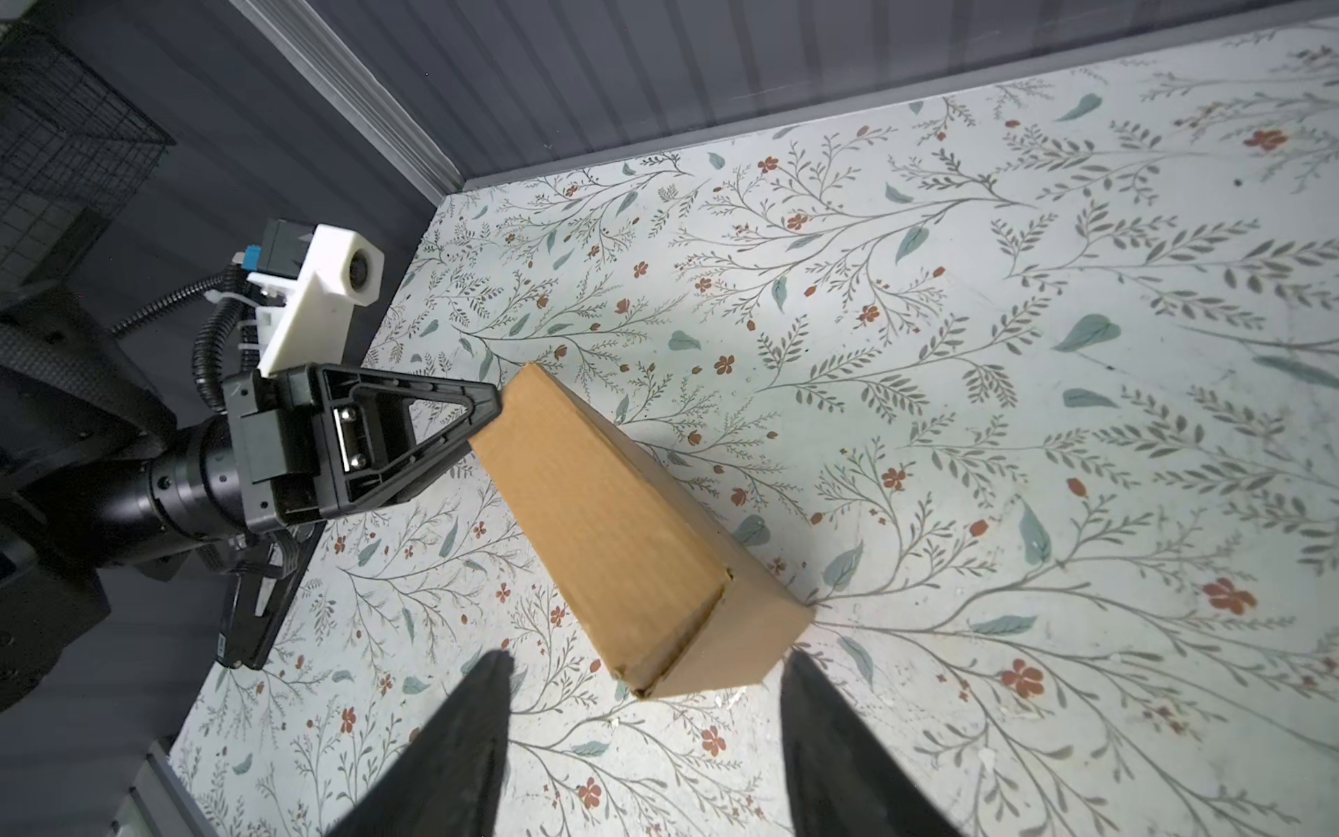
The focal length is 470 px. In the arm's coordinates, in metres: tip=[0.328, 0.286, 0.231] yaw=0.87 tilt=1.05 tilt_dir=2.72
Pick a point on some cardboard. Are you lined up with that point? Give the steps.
Cardboard: pixel (690, 620)
Spot straight below the gripper: (808, 685)
Error right in the image ≈ -0.011 m
Error up in the image ≈ 0.017 m
Image right, in the arm's axes = (cos(yaw), sin(yaw)) = (cos(0.87), sin(0.87)) = (0.645, 0.764)
Image up, in the arm's axes = (-sin(yaw), cos(yaw)) = (-0.764, 0.645)
Move = error right × image right + error up × image up = -0.011 × (0.645, 0.764) + 0.017 × (-0.764, 0.645) = (-0.020, 0.003) m
New position = tip + move = (0.328, 0.286) + (-0.020, 0.003) = (0.308, 0.289) m
Length of the move = √((-0.020)² + 0.003²) = 0.02022 m
Lined up (within 0.02 m)? 0.02022 ≥ 0.02, so no
